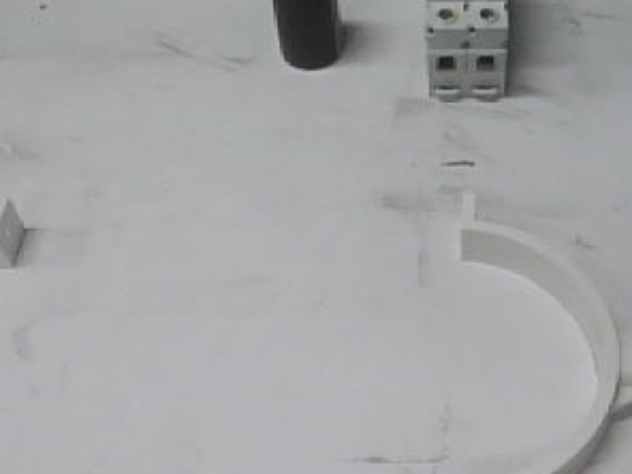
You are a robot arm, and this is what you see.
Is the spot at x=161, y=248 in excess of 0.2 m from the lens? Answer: yes
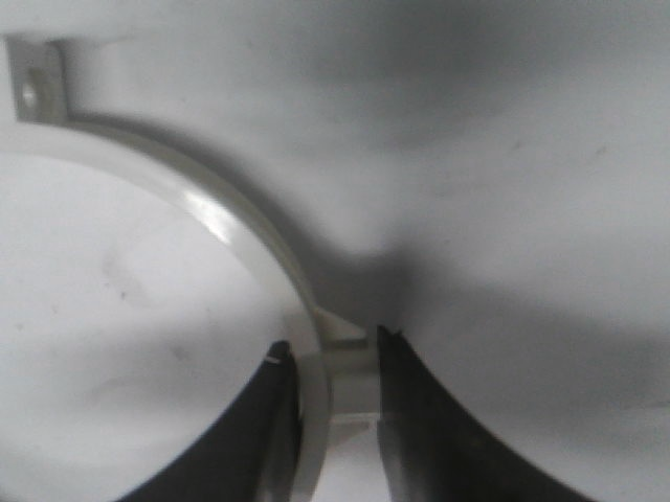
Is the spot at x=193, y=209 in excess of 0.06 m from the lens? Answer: yes
